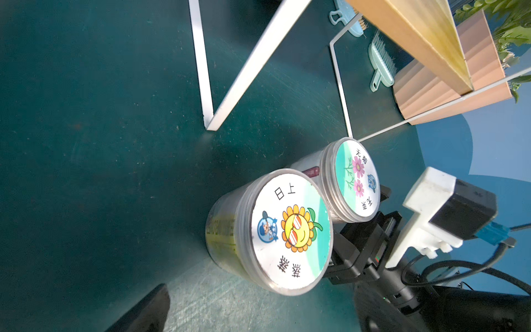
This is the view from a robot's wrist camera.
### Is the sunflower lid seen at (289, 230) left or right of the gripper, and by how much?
That's 1.8 centimetres right.

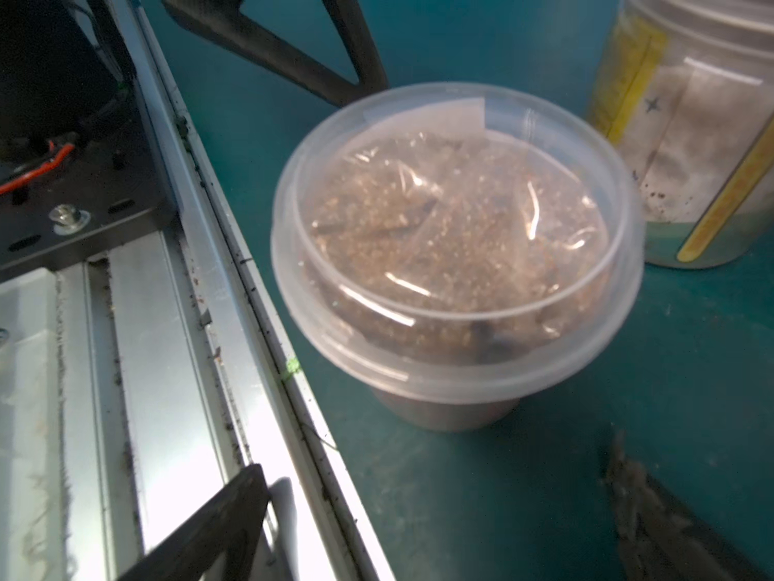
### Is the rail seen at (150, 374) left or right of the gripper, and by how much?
That's 10.0 centimetres left.

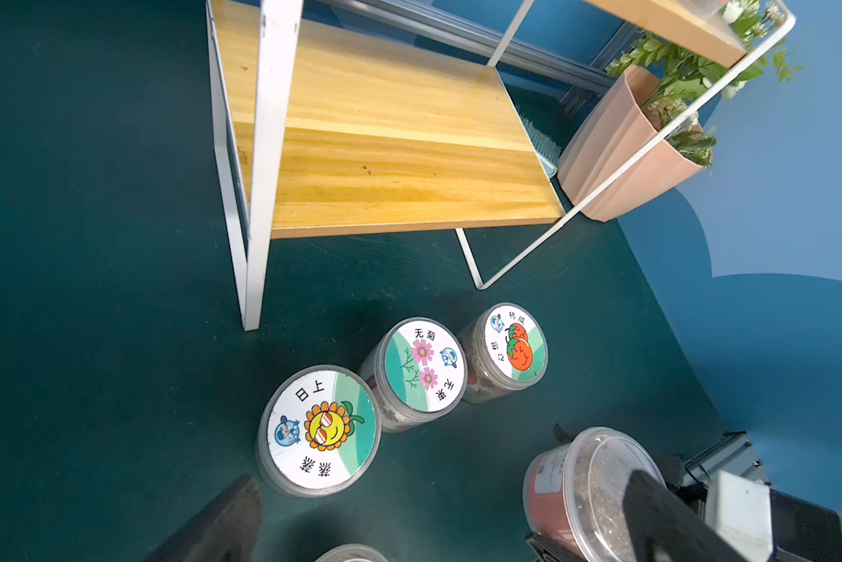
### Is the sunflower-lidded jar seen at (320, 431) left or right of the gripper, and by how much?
That's 8.6 centimetres left.

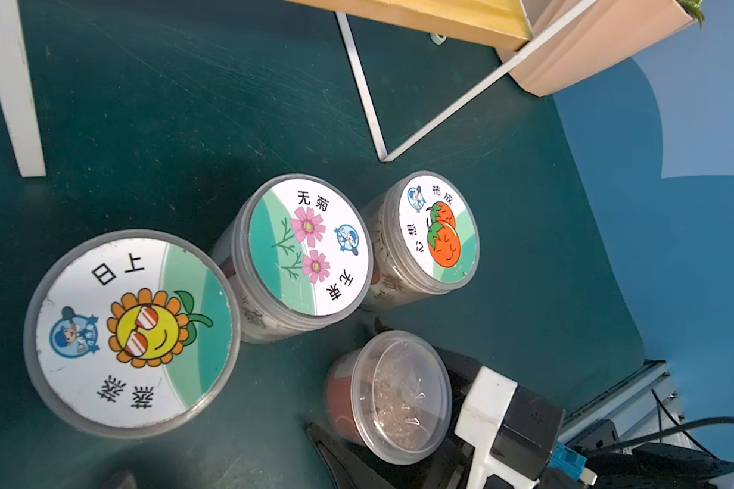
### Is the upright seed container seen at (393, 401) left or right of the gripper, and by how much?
That's 3.5 centimetres right.

